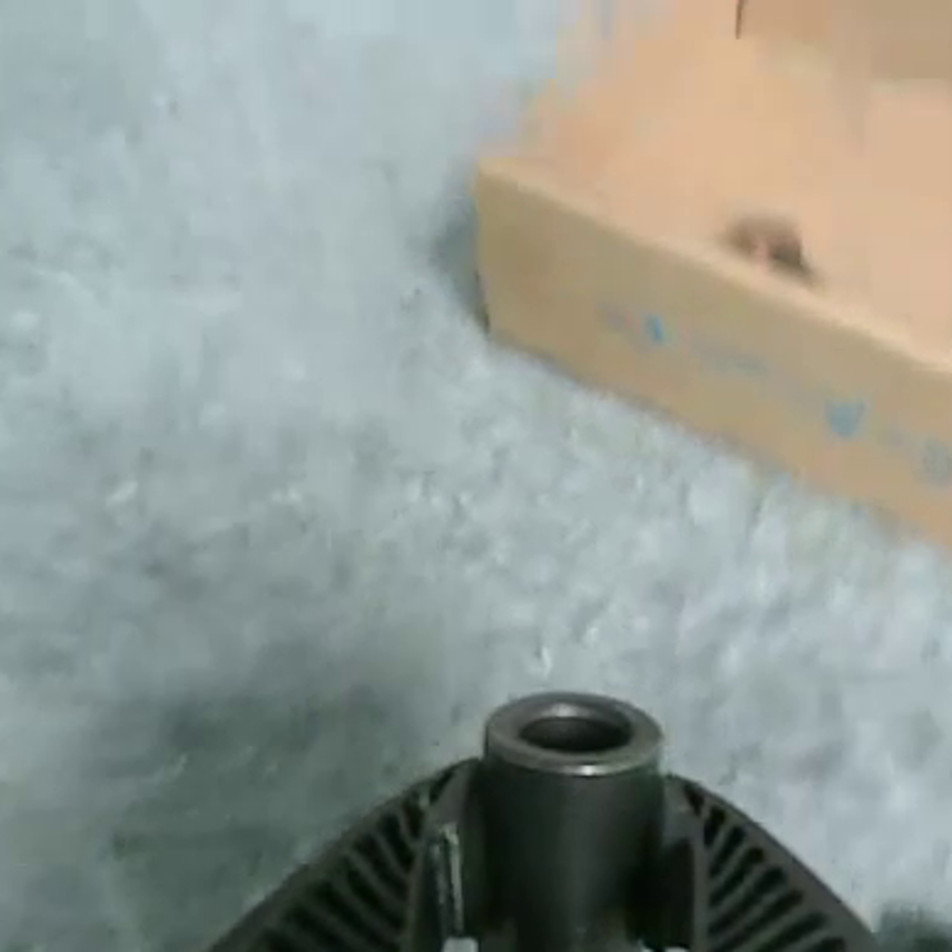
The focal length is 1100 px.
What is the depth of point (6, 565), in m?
0.249
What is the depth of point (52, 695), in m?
0.233
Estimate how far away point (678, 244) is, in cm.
22.2
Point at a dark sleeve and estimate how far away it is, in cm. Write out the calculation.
Location: (570, 859)
Opposite edges: (458, 866), (659, 883)
Apparent size = sqrt((659 - 458)**2 + (883 - 866)**2) = 202 px
True size ~ 2.1 cm
Depth = focal length * true size / apparent size = 1100 * 2.1 / 202 = 11.4 cm
